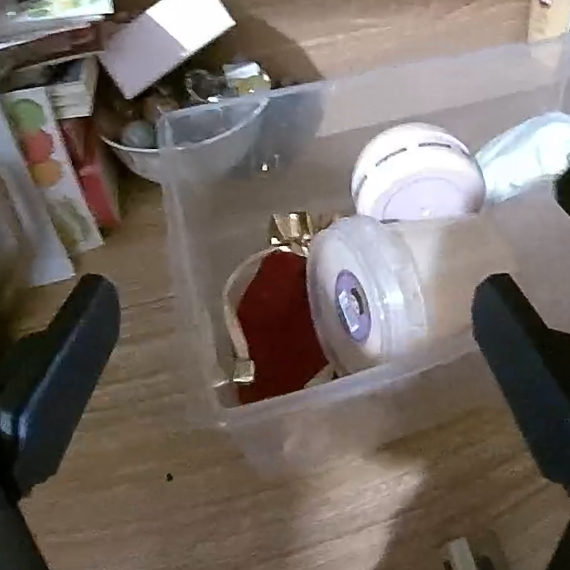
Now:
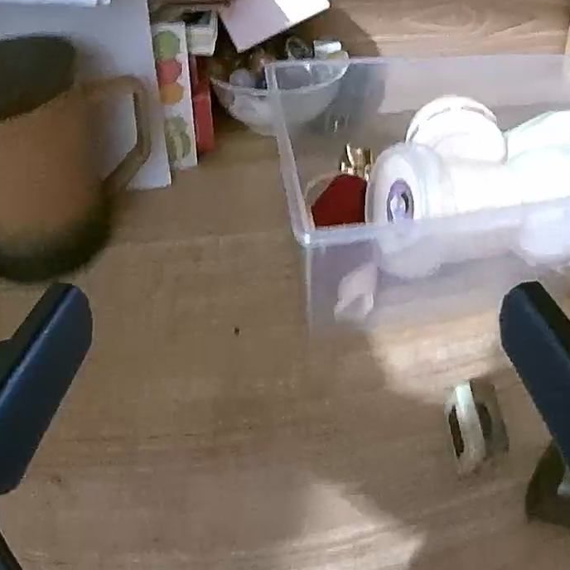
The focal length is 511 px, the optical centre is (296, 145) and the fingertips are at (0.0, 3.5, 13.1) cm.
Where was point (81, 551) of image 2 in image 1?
out of view
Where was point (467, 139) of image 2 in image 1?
[430, 188]
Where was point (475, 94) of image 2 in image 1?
[433, 105]
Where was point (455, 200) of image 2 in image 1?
[421, 284]
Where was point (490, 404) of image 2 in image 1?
[493, 553]
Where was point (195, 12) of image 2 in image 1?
[59, 64]
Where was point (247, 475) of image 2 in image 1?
out of view
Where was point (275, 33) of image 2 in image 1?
[172, 68]
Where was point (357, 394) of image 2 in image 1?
[328, 544]
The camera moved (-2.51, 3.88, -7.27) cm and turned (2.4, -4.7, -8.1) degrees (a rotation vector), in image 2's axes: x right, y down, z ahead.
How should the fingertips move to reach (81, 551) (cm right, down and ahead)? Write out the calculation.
In image 1: out of view, so can't triangulate
Depth: about 13.4 cm
Right of the camera: about -8.2 cm
Down from the camera: about 15.4 cm
From the fingertips = (right, down, depth) - fingertips = (-8.2, 15.4, 13.4) - (0.0, 3.5, 13.1) = (-8.2, 11.9, 0.3) cm
Between the fingers? no
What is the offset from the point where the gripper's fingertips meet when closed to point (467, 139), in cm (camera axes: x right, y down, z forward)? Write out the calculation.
In image 1: (430, 188)
Lens distortion: small
With the camera's turn undone = (430, 188) rotated by (-2.4, 4.7, 8.1) degrees = (467, 233)
Shift in y = 233 - 139 = 94 px
Pixels from centre = 233 - 145 = 88 px
Depth = (focal length * move down - pixels from centre * move ahead) / shift = (511 * 3.88 - 88 * (-7.27)) / 94 = (1982.68 - (-639.76)) / 94 = 2622.44 / 94 = 27.9 cm
Right of the camera: about 9.7 cm
Down from the camera: about -0.3 cm
From the fingertips = (right, down, depth) - fingertips = (9.7, -0.3, 27.9) - (0.0, 3.5, 13.1) = (9.7, -3.8, 14.8) cm
Between the fingers? no
